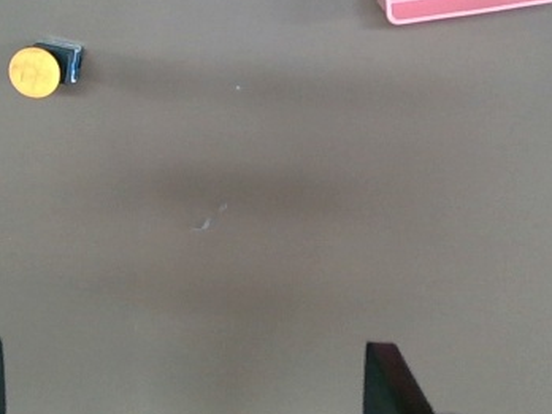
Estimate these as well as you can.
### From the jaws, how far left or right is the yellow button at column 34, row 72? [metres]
Left 0.134 metres.

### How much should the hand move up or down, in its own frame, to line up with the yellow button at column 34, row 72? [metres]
Up 0.071 metres.

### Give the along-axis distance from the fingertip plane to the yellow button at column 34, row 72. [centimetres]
31.0 centimetres.

